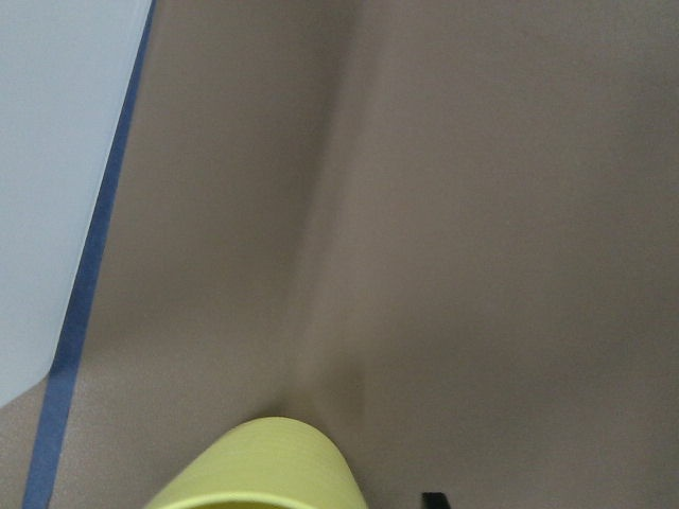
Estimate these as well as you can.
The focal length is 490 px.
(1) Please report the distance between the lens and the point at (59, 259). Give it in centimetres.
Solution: It's roughly 16.9 cm from the lens.
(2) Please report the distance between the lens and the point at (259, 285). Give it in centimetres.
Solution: It's roughly 18.2 cm from the lens.
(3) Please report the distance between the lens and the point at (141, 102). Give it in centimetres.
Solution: It's roughly 18.1 cm from the lens.
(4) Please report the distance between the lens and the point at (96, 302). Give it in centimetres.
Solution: It's roughly 18.0 cm from the lens.
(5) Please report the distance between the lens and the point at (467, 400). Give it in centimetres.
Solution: It's roughly 18.5 cm from the lens.
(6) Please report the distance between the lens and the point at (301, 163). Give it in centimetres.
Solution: It's roughly 18.3 cm from the lens.
